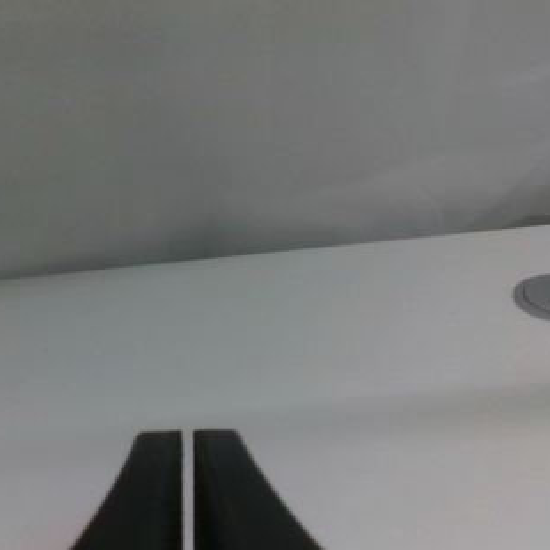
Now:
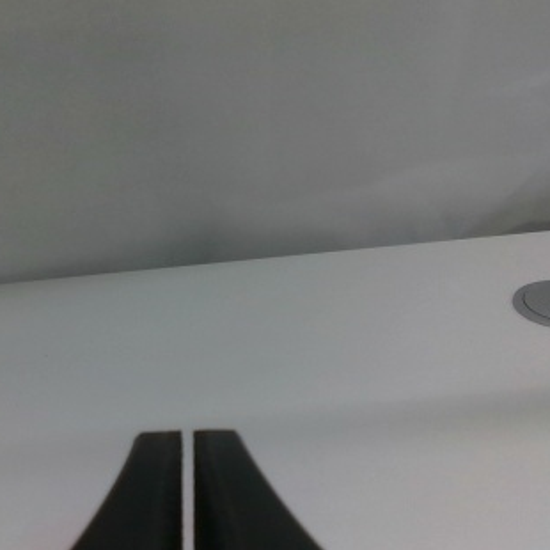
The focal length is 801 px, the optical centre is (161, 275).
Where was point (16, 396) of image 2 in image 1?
[16, 393]
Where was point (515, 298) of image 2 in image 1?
[516, 293]
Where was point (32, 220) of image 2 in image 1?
[32, 216]
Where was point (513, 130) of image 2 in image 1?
[514, 123]
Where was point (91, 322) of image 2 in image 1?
[91, 318]
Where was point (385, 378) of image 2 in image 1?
[386, 374]
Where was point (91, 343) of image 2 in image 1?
[91, 339]
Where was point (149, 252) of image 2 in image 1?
[149, 248]
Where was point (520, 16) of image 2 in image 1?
[521, 9]
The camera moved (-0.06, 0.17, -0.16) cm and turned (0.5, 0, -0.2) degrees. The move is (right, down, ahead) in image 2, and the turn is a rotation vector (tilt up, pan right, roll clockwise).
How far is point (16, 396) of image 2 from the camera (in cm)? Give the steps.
Match in image 1: (16, 393)
Lens distortion: small
Without the rotation = (16, 393) rotated by (-0.5, 0, 0.2) degrees = (15, 400)
Shift in y = 400 − 396 = 4 px, too small to triangulate
Depth by eye ≈ 46.5 cm
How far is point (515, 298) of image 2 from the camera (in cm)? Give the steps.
Match in image 1: (516, 293)
Lens distortion: small
Without the rotation = (516, 293) rotated by (-0.5, 0, 0.2) degrees = (516, 301)
Shift in y = 301 − 298 = 3 px, too small to triangulate
Depth by eye ≈ 49.3 cm
